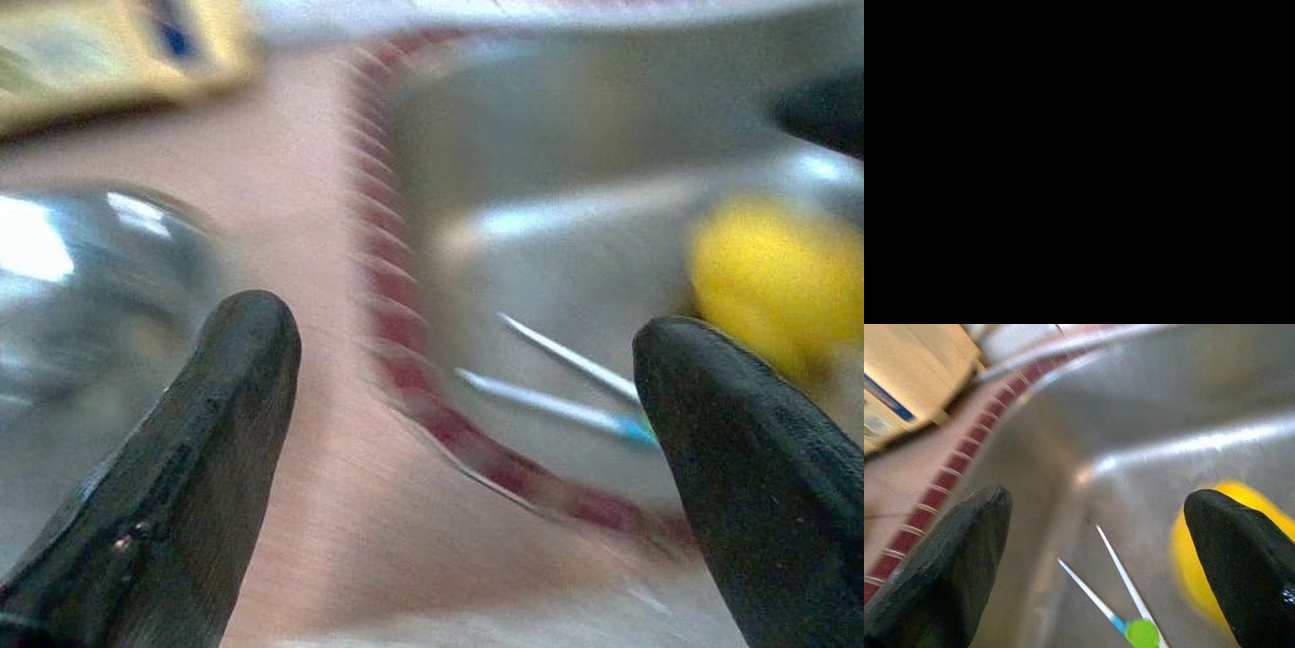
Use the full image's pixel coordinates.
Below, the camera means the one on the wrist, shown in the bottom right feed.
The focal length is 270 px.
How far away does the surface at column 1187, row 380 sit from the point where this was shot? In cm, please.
24.4 cm

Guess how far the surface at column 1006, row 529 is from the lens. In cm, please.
9.2 cm

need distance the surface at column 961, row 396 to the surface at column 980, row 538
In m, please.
0.320 m

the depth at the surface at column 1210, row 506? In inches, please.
3.3 in

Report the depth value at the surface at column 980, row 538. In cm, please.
7.3 cm

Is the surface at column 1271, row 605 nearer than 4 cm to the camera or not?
No

